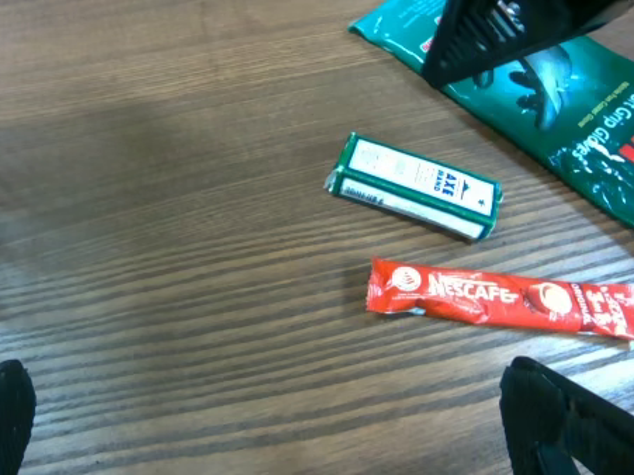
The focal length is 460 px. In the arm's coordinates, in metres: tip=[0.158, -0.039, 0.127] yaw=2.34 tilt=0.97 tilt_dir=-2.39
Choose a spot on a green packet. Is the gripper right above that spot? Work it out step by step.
Green packet: at (610, 122)
Going straight down, the gripper lands at: (261, 437)
Gap right in the image ≈ 0.231 m
Gap up in the image ≈ 0.190 m
Image right, in the arm's axes = (cos(yaw), sin(yaw)) = (cos(2.34), sin(2.34)) = (-0.696, 0.718)
Image up, in the arm's axes = (-sin(yaw), cos(yaw)) = (-0.718, -0.696)
Move = gap right · image right + gap up · image up = 0.231 · (-0.696, 0.718) + 0.190 · (-0.718, -0.696) = (-0.297, 0.034) m
Target = tip + move = (0.158, -0.039) + (-0.297, 0.034) = (-0.139, -0.005) m
Length of the move = √((-0.297)² + 0.034²) = 0.299 m
Lined up (within 0.02 m)? 0.299 ≥ 0.02, so no
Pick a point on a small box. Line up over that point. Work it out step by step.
Small box: at (383, 177)
Going straight down, the gripper lands at: (261, 437)
Gap right in the image ≈ 0.069 m
Gap up in the image ≈ 0.134 m
Image right, in the arm's axes = (cos(yaw), sin(yaw)) = (cos(2.34), sin(2.34)) = (-0.696, 0.718)
Image up, in the arm's axes = (-sin(yaw), cos(yaw)) = (-0.718, -0.696)
Move = gap right · image right + gap up · image up = 0.069 · (-0.696, 0.718) + 0.134 · (-0.718, -0.696) = (-0.144, -0.044) m
Target = tip + move = (0.158, -0.039) + (-0.144, -0.044) = (0.014, -0.083) m
Length of the move = √((-0.144)² + (-0.044)²) = 0.151 m
Lined up already (within 0.02 m)? 0.151 ≥ 0.02, so no
